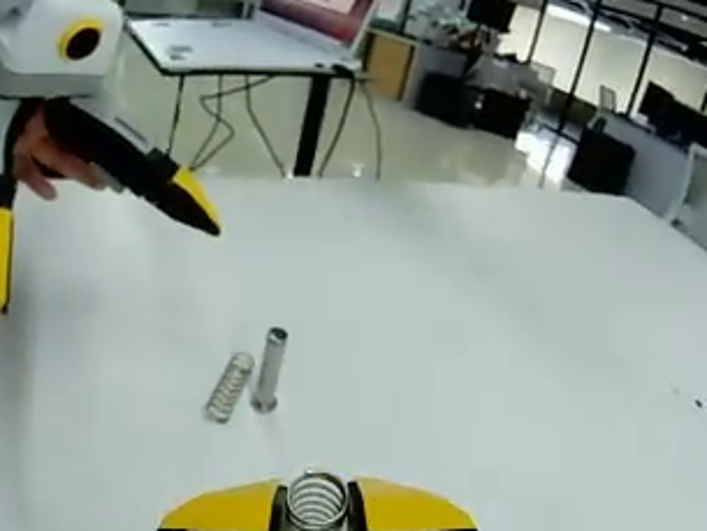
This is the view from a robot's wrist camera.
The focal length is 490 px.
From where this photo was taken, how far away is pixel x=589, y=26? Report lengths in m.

~4.757 meters

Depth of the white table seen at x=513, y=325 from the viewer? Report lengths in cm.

~44.5 centimeters

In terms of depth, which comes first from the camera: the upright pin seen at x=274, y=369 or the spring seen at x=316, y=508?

the spring

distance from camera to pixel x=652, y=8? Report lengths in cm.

~424.1 centimeters

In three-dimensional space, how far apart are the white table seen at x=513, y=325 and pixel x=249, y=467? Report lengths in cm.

~29.0 centimeters

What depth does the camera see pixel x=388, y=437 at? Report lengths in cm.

~29.4 centimeters

